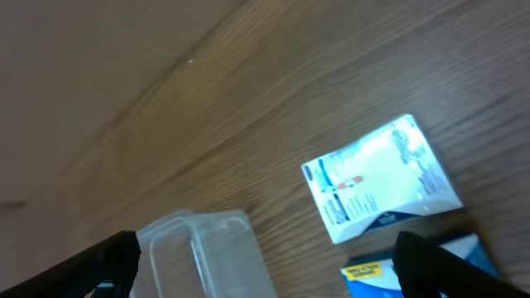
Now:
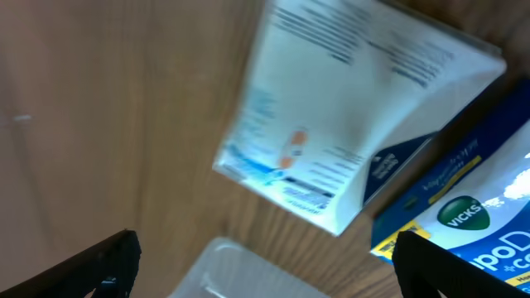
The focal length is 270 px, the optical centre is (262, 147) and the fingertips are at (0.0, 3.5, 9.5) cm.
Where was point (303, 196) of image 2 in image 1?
[335, 210]
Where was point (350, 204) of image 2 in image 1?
[354, 230]
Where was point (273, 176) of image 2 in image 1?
[329, 189]
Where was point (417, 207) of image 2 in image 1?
[388, 254]
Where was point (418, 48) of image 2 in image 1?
[434, 177]
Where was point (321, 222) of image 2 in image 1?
[331, 232]
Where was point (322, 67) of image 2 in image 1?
[393, 157]
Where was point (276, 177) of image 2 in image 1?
[330, 190]
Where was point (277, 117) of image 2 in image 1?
[356, 163]
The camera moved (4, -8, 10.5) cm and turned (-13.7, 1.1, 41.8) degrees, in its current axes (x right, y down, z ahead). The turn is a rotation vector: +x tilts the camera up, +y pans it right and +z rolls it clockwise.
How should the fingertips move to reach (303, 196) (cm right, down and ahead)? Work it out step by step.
Match in image 1: (335, 210)
Lens distortion: small
Corrected for the turn = (335, 210) rotated by (13.7, -1.1, -41.8) degrees = (330, 88)
Disparity in y = 88 - 196 = -108 px
Pixels from centre = 88 - 147 = -59 px
Depth = (focal length * move down - pixels from centre * move ahead) / disparity = (270 * (-8) - (-59) * 10.5) / (-108) = (-2160 - (-619.5)) / (-108) = -1540.5 / (-108) = 14.3 cm
Right of the camera = (x - centre x) * depth / focal length = (303 - 262) * 14.3 / 270 = 2.2 cm
Down from the camera = (y - centre y) * depth / focal length = (196 - 147) * 14.3 / 270 = 2.6 cm
Offset = (right, down, depth) - fingertips = (2.2, 2.6, 14.3) - (0.0, 3.5, 9.5) = (2.2, -0.9, 4.8) cm
Would closing now pinch that exact spot? no
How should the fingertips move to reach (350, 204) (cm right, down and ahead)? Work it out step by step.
Match in image 1: (354, 230)
Lens distortion: small
Corrected for the turn = (354, 230) rotated by (13.7, -1.1, -41.8) degrees = (356, 90)
Disparity in y = 90 - 204 = -114 px
Pixels from centre = 90 - 147 = -57 px
Depth = (focal length * move down - pixels from centre * move ahead) / disparity = (270 * (-8) - (-57) * 10.5) / (-114) = (-2160 - (-598.5)) / (-114) = -1561.5 / (-114) = 13.7 cm
Right of the camera = (x - centre x) * depth / focal length = (350 - 262) * 13.7 / 270 = 4.5 cm
Down from the camera = (y - centre y) * depth / focal length = (204 - 147) * 13.7 / 270 = 2.9 cm
Offset = (right, down, depth) - fingertips = (4.5, 2.9, 13.7) - (0.0, 3.5, 9.5) = (4.5, -0.6, 4.2) cm
Would closing now pinch that exact spot? no
